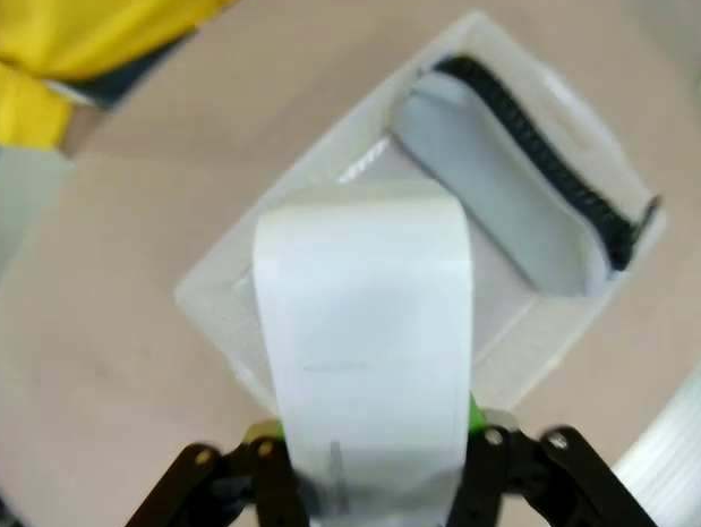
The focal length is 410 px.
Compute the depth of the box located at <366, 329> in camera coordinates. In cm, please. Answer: about 8.6 cm
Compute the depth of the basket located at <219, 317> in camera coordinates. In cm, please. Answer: about 26.9 cm
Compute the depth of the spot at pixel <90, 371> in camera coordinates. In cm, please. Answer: about 33.1 cm
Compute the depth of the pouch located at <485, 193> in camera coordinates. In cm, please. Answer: about 28.3 cm
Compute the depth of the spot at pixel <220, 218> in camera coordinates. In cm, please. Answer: about 33.0 cm
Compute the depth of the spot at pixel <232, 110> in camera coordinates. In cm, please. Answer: about 33.1 cm
